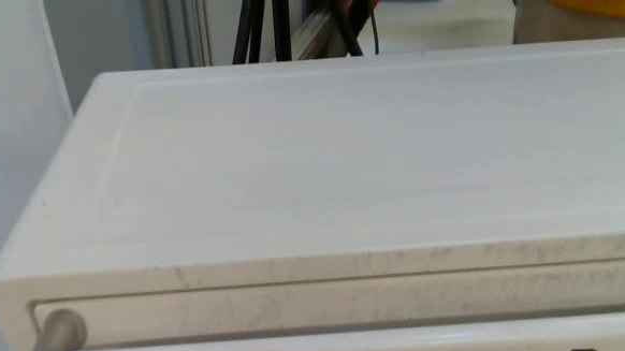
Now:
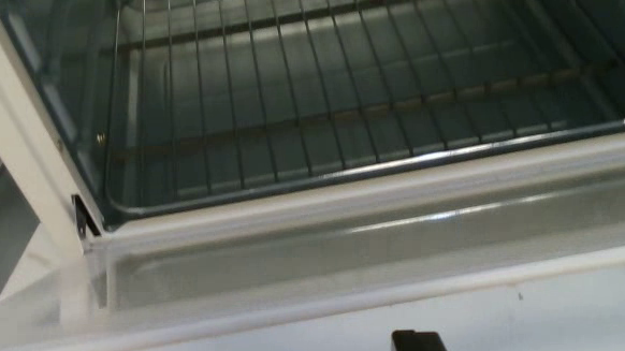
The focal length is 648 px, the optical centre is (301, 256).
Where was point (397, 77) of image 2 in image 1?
out of view
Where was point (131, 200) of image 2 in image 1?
out of view
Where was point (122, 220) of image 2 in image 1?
out of view
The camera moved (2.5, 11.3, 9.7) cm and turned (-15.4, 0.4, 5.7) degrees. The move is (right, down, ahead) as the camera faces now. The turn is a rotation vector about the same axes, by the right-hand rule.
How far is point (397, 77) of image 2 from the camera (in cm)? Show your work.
Same point in image 1: out of view, so can't triangulate
Depth by eye ≈ 51.4 cm
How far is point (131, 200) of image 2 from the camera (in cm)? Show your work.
Same point in image 1: out of view, so can't triangulate
Depth by eye ≈ 45.3 cm
